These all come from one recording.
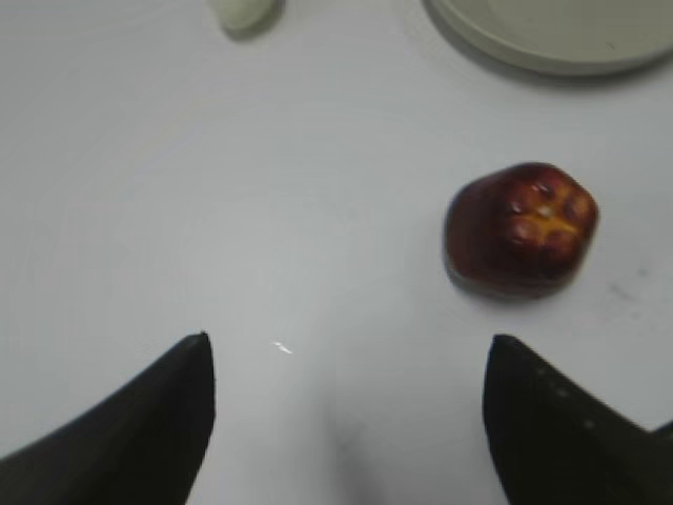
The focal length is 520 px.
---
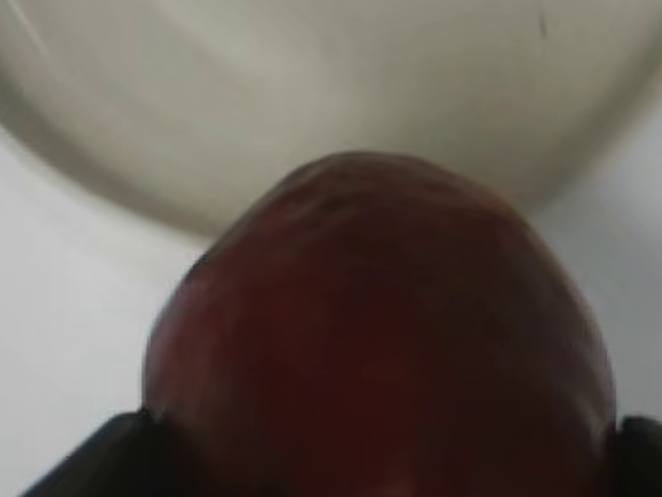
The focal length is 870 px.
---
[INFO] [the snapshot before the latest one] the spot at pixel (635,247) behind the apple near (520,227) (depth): 5 cm
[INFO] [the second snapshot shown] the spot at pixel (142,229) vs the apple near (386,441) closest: the apple near (386,441)
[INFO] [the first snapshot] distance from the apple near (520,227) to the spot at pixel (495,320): 6 cm
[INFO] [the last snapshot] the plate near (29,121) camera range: 21 cm
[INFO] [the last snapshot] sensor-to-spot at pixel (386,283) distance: 10 cm
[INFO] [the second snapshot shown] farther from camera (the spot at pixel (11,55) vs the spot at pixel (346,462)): the spot at pixel (11,55)
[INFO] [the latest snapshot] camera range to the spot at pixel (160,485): 12 cm
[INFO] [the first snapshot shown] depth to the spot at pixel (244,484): 24 cm
